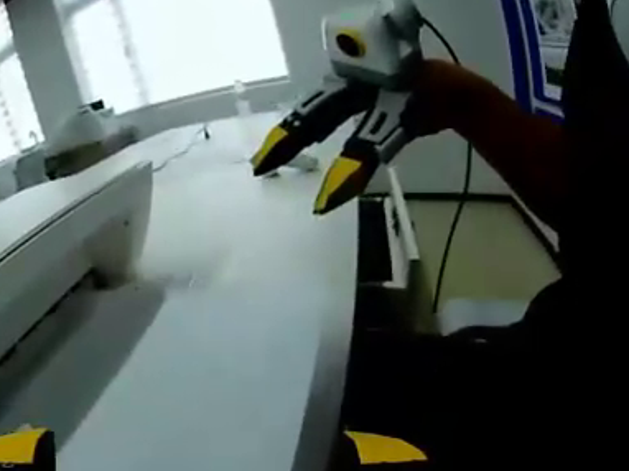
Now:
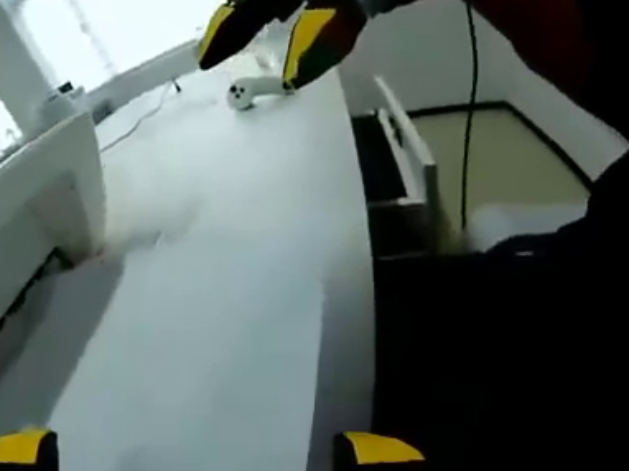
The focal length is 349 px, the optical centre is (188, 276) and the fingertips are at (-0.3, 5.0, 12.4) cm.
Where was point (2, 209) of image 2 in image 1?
[66, 237]
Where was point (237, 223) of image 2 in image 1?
[254, 281]
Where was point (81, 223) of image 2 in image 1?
[124, 253]
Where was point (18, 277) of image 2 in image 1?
[60, 289]
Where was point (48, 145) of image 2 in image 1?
[118, 189]
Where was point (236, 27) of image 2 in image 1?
[284, 147]
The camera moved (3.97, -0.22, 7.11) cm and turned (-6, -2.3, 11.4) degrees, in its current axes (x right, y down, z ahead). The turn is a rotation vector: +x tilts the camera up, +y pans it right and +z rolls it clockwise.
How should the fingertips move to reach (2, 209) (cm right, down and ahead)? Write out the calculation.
In image 1: (66, 237)
Lens distortion: too large to triangulate
Estimated depth ~ 22.4 cm
Right of the camera ~ -13.5 cm
Down from the camera ~ -4.8 cm
From the fingertips = (right, down, depth) - fingertips = (-13.5, -4.8, 22.4) - (-0.3, 5.0, 12.4) = (-13.2, -9.8, 10.0) cm
Is that point where the fingertips would close? no
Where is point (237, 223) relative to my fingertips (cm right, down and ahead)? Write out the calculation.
In image 1: (254, 281)
Lens distortion: small
Without the rotation = (254, 281) rotated by (6, 2.3, -11.4) degrees = (265, 230)
Shift in x = 265 - 237 = 28 px
Pixels from centre = 265 - 188 = 77 px
Depth = (focal length * move right - pixels from centre * move ahead) / shift = (349 * 3.97 - 77 * 7.11) / 28 = (1385.53 - 547.47) / 28 = 838.06 / 28 = 29.9 cm
Right of the camera ~ 4.4 cm
Down from the camera ~ -4.7 cm
From the fingertips = (right, down, depth) - fingertips = (4.4, -4.7, 29.9) - (-0.3, 5.0, 12.4) = (4.7, -9.7, 17.5) cm
Is that point where the fingertips would close? no
